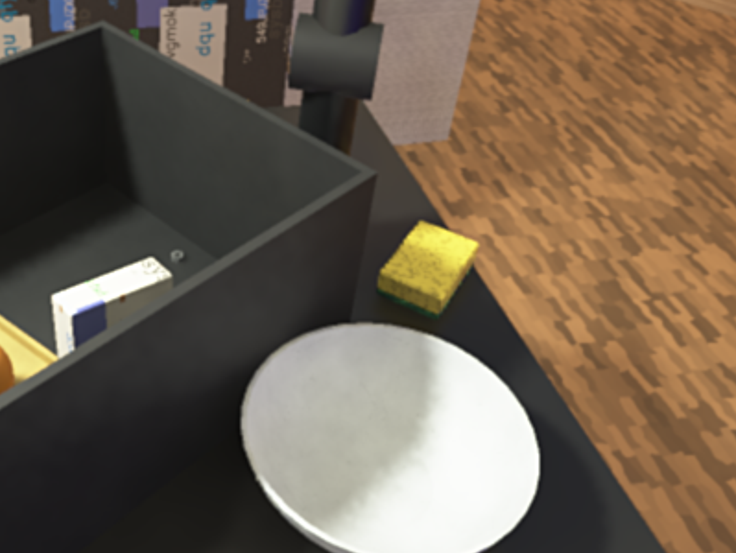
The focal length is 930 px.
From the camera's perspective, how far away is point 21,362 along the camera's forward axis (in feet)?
2.240

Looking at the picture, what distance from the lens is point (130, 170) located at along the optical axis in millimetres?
832

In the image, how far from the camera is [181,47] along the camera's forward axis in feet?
4.115

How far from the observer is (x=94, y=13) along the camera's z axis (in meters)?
1.174

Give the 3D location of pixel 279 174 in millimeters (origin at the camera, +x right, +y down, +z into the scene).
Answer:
(-67, -78, 704)

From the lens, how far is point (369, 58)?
68.5cm

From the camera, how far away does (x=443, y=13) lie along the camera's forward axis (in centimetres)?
207.7

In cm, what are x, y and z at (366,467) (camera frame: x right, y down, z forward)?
(-0.3, 13.2, 66.9)

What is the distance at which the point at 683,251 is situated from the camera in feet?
6.974

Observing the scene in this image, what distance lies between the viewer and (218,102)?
70.9 centimetres

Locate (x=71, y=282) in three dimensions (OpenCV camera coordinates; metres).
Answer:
(-0.249, 0.006, 0.758)

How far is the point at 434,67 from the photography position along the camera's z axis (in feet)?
7.109
